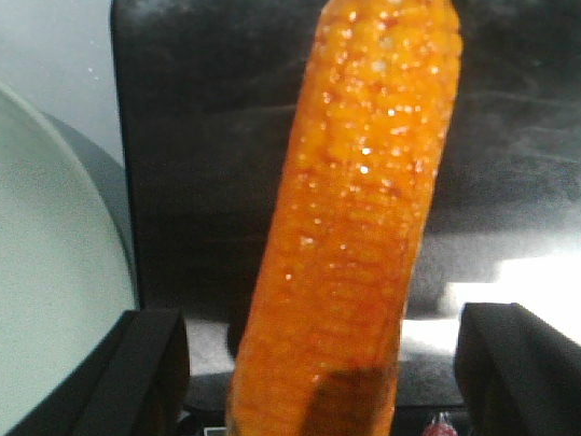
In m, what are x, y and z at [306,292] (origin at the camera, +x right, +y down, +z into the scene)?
(0.004, 0.016, 0.116)

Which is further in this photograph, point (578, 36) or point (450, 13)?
point (578, 36)

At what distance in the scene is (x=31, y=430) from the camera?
78 millimetres

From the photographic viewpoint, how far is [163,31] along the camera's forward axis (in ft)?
0.50

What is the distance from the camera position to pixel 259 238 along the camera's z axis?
0.16 metres

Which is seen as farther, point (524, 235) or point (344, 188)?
point (524, 235)

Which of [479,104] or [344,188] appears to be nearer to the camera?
[344,188]

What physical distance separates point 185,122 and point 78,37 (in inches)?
2.72

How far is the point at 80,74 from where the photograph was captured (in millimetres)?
194

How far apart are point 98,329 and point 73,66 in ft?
0.31

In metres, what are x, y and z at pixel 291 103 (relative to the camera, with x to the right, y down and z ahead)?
(0.000, -0.033, 0.151)

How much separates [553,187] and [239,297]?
96 mm

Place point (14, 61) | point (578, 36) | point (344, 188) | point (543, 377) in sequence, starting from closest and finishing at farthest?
point (543, 377)
point (344, 188)
point (578, 36)
point (14, 61)

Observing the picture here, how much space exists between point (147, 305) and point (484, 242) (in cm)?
10.2

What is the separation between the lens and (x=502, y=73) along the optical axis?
144 mm

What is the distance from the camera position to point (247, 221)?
6.20 inches

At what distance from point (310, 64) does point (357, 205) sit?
3.5 cm

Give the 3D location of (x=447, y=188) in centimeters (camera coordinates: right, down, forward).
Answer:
(4.5, -0.8, 15.0)

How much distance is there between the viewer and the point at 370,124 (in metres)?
0.11

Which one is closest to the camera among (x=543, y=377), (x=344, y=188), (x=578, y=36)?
(x=543, y=377)

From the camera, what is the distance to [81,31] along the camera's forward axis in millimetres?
192

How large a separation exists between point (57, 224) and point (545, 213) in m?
0.16

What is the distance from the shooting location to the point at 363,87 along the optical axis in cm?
11.2
